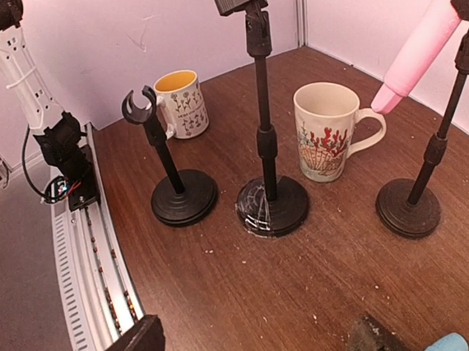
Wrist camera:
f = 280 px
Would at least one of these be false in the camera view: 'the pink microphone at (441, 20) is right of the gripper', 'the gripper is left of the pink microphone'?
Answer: no
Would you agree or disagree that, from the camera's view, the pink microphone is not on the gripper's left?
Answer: agree
